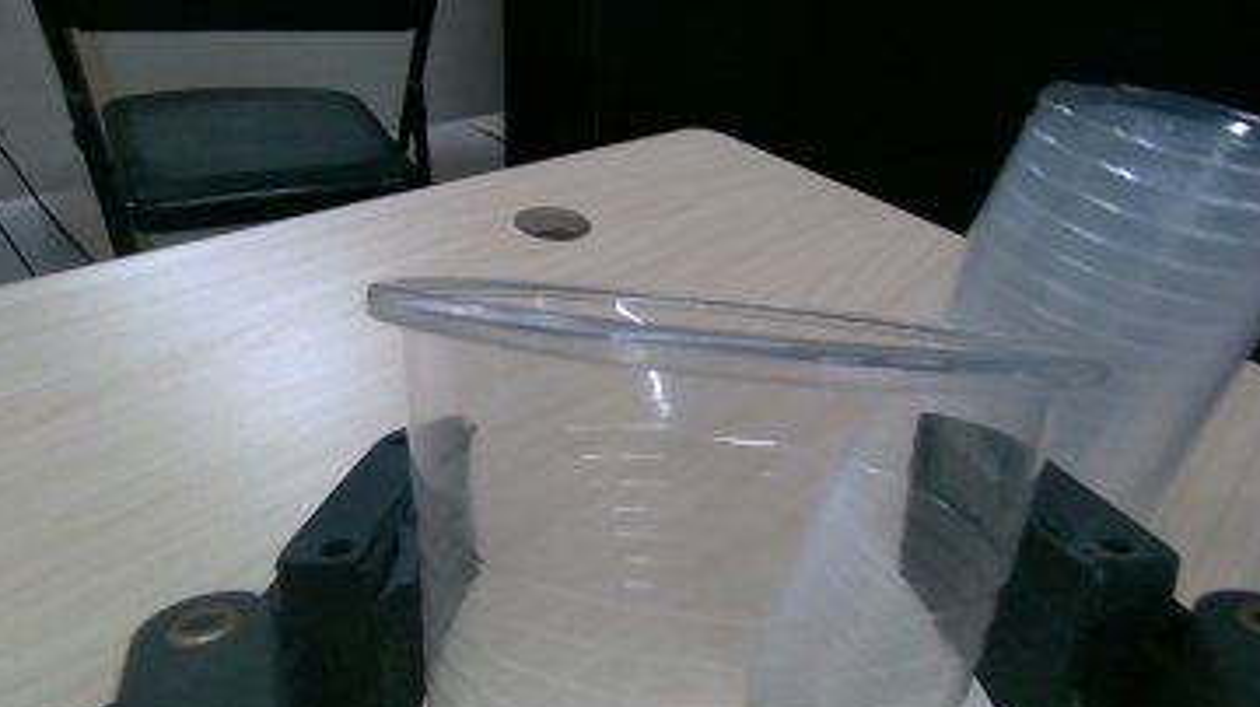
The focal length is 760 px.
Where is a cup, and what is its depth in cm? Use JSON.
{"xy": [1163, 208], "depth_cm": 12.2}
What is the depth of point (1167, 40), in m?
0.865
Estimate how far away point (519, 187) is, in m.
0.527
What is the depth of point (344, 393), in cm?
33.4
